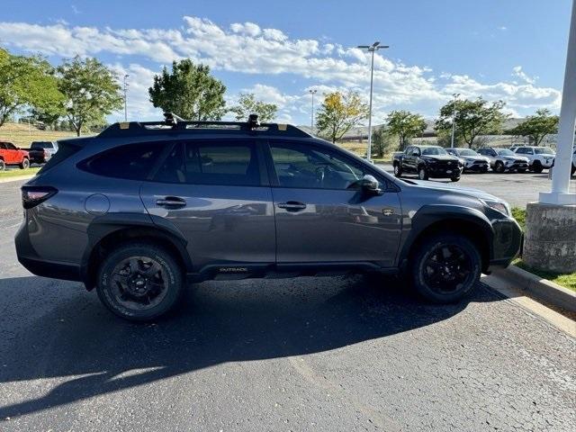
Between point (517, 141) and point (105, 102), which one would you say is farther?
point (517, 141)

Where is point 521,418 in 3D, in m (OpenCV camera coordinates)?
(1.46, 1.26, 2.53)

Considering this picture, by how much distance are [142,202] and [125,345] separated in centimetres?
122

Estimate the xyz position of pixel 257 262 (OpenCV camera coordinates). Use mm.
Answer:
(-284, 437, 3816)

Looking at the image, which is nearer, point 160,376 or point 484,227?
point 160,376

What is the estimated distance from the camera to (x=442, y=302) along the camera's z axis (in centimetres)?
425

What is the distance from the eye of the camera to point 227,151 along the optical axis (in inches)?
151

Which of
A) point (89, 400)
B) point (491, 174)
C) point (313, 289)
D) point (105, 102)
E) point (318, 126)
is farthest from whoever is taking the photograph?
point (318, 126)

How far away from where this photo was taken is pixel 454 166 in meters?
19.2

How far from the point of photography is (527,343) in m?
3.47

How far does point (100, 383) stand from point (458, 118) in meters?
49.4

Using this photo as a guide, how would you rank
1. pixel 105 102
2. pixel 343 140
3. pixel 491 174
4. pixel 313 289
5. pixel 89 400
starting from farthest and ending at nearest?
pixel 343 140
pixel 105 102
pixel 491 174
pixel 313 289
pixel 89 400

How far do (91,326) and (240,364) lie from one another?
1.58m

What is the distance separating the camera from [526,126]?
51.4 meters

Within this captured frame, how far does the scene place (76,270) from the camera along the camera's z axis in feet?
12.0

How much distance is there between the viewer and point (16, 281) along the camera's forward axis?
4875mm

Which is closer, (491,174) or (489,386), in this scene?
(489,386)

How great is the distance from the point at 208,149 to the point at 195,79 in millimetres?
34662

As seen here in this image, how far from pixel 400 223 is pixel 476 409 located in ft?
5.88

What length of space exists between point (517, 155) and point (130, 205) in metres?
28.3

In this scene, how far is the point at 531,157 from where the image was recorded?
86.7 ft

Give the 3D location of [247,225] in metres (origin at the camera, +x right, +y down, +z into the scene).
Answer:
(-0.37, 0.09, 3.70)

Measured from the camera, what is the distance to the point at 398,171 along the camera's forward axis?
917 inches
